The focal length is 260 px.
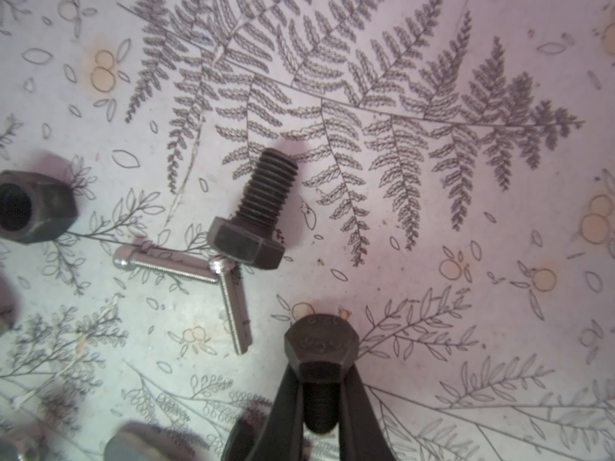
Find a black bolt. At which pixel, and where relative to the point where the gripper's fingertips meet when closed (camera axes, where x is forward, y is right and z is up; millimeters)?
(319, 343), offset (-10, -2, 14)

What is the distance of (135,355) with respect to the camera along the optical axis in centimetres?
10.6

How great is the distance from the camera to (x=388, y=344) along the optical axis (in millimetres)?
97

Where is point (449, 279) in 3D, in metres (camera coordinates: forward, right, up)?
(0.093, 0.053, -0.017)

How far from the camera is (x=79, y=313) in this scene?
107 millimetres

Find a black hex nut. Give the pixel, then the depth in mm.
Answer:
[28, 208], 98 mm

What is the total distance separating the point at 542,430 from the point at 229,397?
0.122 metres

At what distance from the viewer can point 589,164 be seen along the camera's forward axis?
85mm

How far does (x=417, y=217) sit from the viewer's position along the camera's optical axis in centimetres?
9.2

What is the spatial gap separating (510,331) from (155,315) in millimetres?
135

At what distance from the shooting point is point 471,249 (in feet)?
0.300

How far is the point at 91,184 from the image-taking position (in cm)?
10.2

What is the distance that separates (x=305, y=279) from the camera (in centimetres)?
9.8

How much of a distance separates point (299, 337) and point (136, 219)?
0.073 meters

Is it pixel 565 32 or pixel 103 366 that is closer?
pixel 565 32

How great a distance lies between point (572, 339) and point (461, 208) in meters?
0.063

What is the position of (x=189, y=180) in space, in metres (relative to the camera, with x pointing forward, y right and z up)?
(0.098, -0.043, 0.017)

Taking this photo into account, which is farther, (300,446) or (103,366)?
(103,366)
